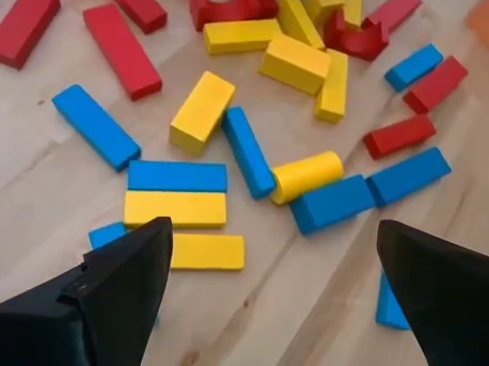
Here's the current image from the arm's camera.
- Of the two ends of the x-interval covering the blue block at pixel (79, 108) and the yellow block at pixel (198, 118), which, left or right, is set by the yellow block at pixel (198, 118)?
- Right
- If a left-to-right scan line sweeps across the photo, does it pass the gripper before or after the yellow block at pixel (198, 118)?
- After
- If you push the blue block at pixel (79, 108) sideways from its left side, as seen from the camera, does it move toward the gripper or away from the gripper?
- Toward the gripper
- With the camera held level facing north, which way from centre lies the red block at pixel (15, 38), east or west?
- West
